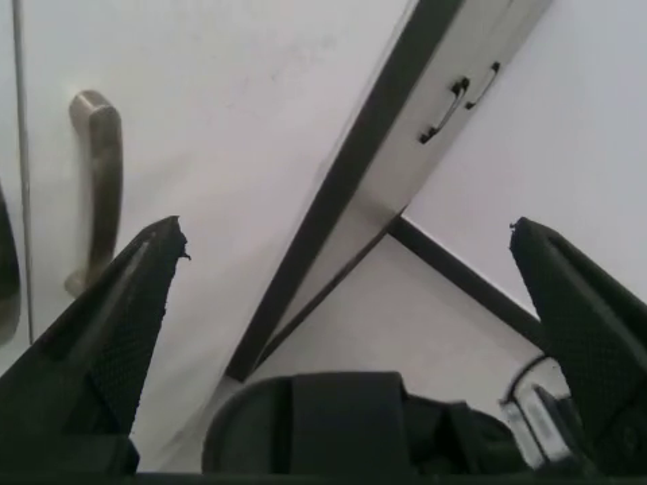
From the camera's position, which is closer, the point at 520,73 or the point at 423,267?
the point at 520,73

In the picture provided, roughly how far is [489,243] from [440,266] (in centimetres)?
17.6

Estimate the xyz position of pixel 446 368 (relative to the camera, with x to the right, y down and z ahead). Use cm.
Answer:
(33.6, 34.6, 120.4)

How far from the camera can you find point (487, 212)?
4.433 feet

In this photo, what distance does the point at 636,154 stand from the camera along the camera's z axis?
113.1 centimetres

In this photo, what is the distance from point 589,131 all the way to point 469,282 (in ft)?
1.848

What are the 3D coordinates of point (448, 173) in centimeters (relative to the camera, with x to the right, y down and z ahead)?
(37.8, -21.2, 134.9)

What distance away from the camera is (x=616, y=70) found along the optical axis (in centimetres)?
107.4

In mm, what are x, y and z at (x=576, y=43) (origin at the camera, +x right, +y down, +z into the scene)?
(618, -488, 1083)

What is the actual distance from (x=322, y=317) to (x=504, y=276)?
2.201ft

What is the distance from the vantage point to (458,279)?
1.469 m

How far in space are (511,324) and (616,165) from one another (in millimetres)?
587

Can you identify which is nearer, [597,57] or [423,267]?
[597,57]

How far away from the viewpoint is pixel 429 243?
1459mm

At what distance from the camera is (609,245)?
125.1 cm

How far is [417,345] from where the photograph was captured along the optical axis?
120.3 centimetres

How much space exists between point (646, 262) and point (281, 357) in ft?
3.445

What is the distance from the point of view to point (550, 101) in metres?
1.158

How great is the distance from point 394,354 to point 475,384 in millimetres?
276

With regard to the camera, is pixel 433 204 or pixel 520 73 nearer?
pixel 520 73

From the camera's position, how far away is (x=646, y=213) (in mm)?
1180
